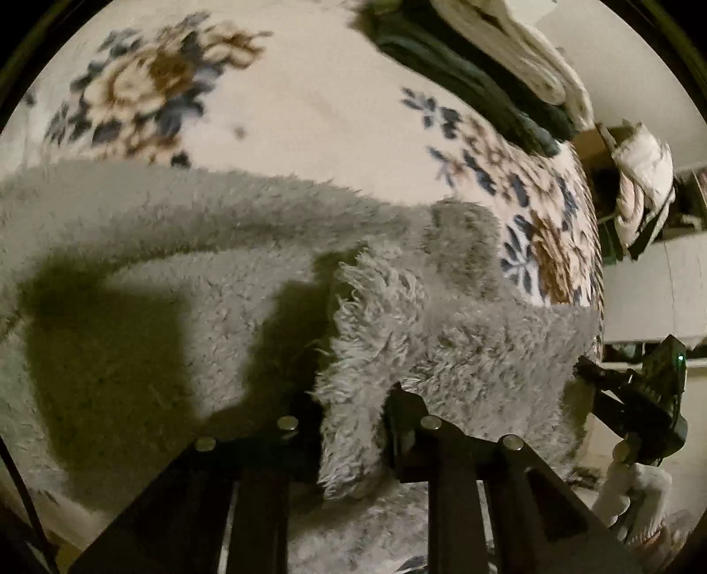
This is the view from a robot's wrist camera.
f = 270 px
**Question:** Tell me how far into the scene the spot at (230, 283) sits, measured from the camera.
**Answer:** around 127 millimeters

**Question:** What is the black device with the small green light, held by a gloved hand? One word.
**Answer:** Gripper

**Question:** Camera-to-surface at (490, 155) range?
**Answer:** around 236 millimeters

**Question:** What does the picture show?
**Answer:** A black gripper pinches a fold of fluffy grey fabric lying on a cream floral cloth, with folded textiles at the top and a gloved hand holding another black gripper on the right.

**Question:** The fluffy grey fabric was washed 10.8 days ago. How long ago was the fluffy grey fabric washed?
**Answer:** 10.8 days ago

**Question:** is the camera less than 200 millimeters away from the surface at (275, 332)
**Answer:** yes

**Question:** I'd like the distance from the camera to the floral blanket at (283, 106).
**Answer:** around 138 millimeters

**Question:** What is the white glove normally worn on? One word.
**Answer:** Hand

